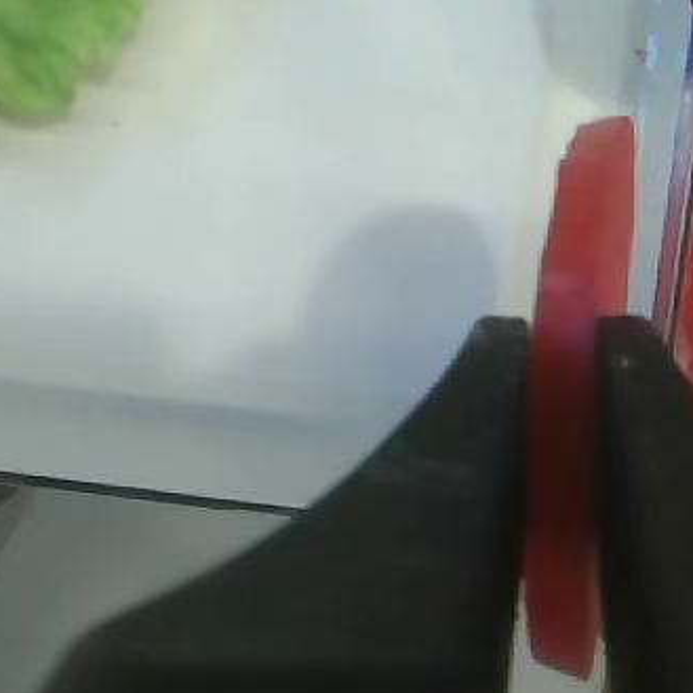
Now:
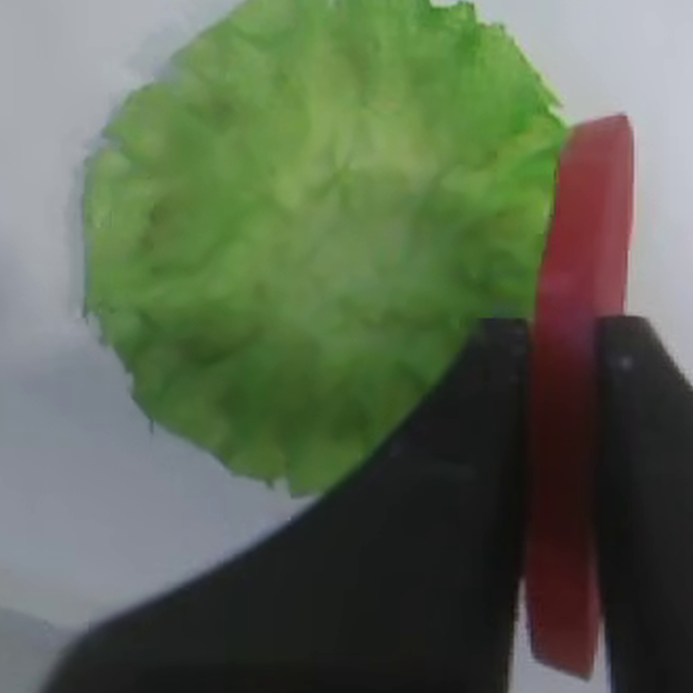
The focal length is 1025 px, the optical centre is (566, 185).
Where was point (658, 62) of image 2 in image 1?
out of view
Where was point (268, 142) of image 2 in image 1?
out of view
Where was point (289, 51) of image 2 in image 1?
out of view
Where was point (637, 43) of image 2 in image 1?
out of view
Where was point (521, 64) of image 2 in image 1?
out of view
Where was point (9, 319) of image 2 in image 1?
out of view
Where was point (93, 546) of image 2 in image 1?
out of view
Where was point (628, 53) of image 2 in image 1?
out of view
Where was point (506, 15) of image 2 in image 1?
out of view
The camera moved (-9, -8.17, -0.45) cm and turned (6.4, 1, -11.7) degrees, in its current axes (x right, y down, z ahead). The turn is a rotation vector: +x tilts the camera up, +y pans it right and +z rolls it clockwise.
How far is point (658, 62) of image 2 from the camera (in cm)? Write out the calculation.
Match in image 1: out of view, so can't triangulate
Depth by eye ~ 26.7 cm
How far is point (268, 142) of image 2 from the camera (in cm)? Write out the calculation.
Match in image 1: out of view, so can't triangulate
Depth by eye ~ 24.0 cm
